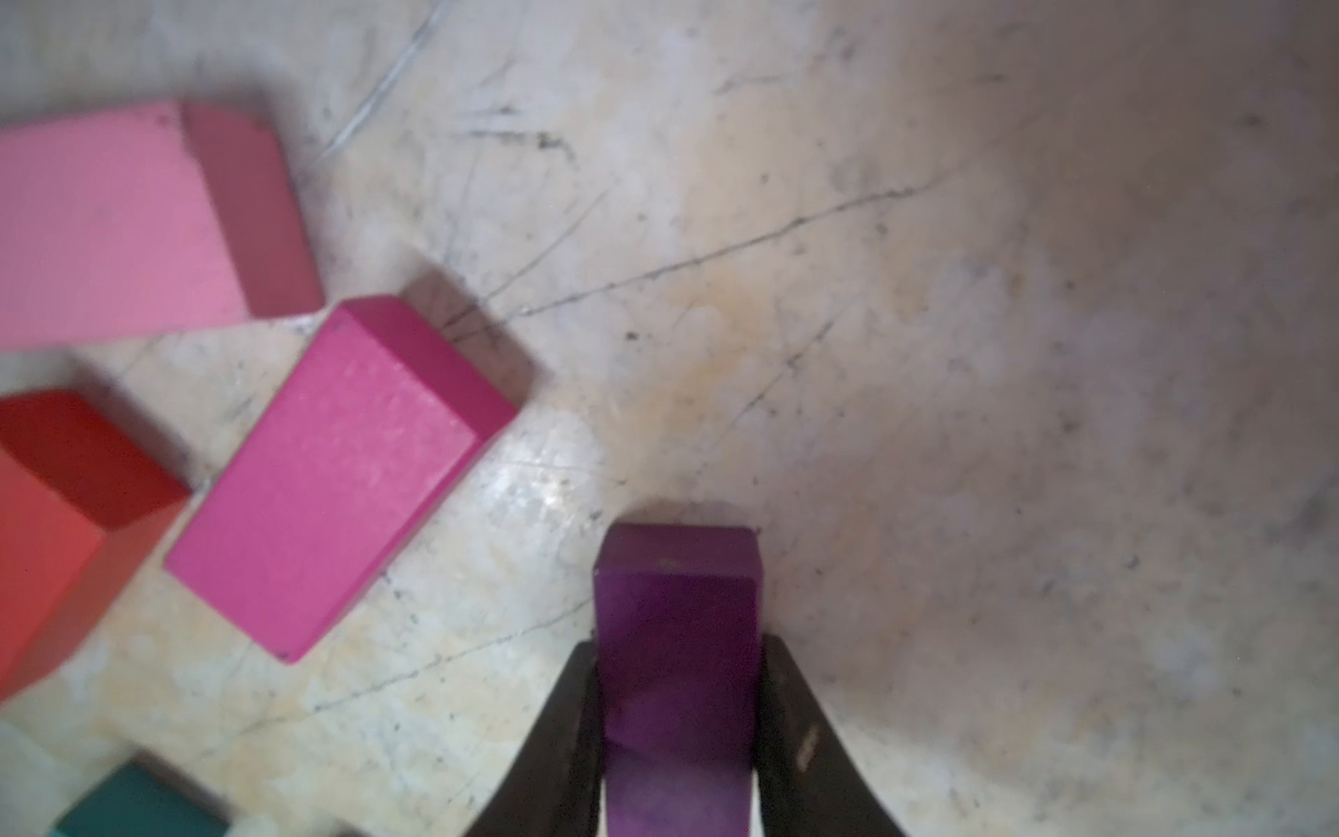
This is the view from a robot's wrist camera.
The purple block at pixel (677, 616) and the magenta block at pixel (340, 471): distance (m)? 0.061 m
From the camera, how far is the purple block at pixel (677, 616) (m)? 0.080 m
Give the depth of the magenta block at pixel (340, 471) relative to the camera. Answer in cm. 7.8 cm
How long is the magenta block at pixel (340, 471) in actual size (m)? 0.062 m
